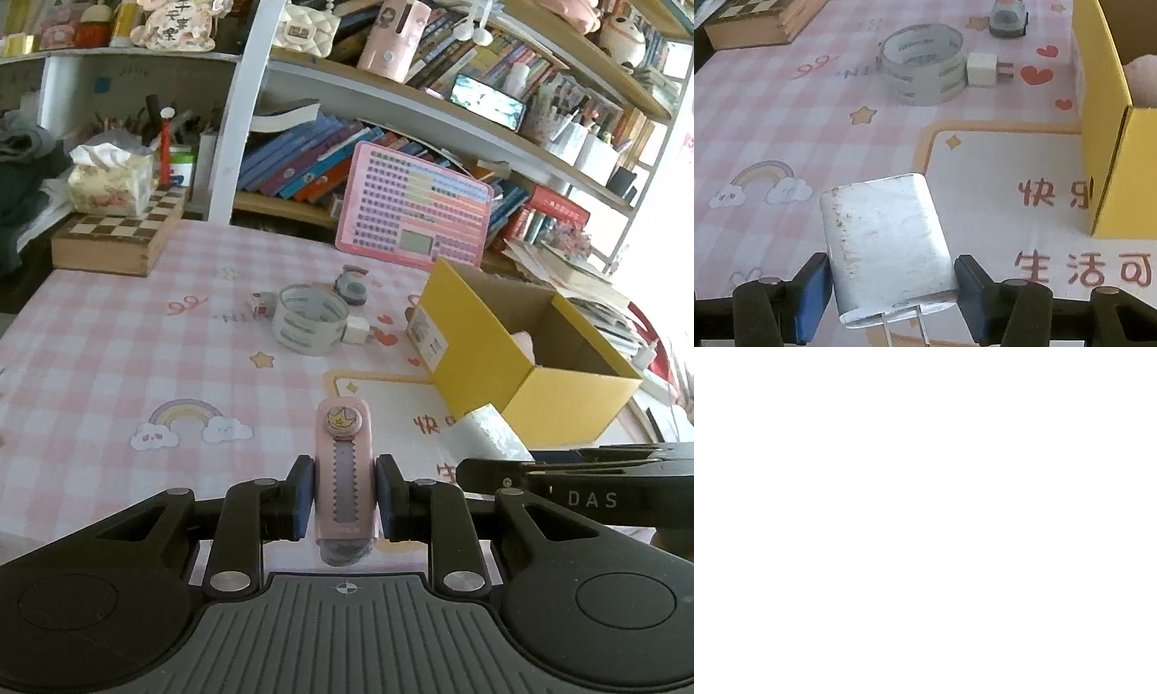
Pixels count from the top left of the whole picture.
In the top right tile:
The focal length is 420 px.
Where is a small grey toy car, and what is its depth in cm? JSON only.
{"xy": [1008, 16], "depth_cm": 43.5}
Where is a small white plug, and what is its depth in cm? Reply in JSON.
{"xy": [986, 70], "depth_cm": 38.3}
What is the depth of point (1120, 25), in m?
0.339
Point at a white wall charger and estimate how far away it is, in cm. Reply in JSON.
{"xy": [885, 245], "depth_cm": 13.7}
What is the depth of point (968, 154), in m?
0.345
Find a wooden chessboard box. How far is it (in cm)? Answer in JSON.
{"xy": [787, 7], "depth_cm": 52.7}
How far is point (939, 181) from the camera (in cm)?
33.1
